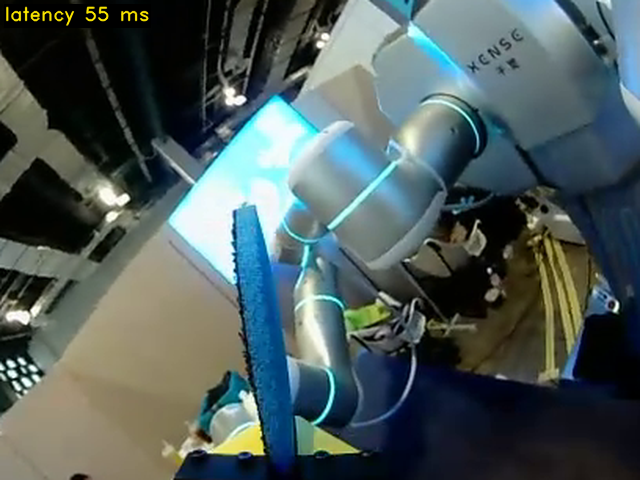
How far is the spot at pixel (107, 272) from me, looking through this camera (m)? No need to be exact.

5.7 m

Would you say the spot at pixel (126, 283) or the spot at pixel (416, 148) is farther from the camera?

The spot at pixel (126, 283)

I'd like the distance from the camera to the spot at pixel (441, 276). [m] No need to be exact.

2.1 m

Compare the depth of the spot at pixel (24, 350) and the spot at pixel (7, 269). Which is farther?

The spot at pixel (24, 350)

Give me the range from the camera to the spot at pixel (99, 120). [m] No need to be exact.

3.9 m

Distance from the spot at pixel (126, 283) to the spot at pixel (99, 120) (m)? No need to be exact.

3.4 m

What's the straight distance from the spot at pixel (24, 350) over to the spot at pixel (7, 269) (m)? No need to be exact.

2.1 m

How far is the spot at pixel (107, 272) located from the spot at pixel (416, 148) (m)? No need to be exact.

6.9 m

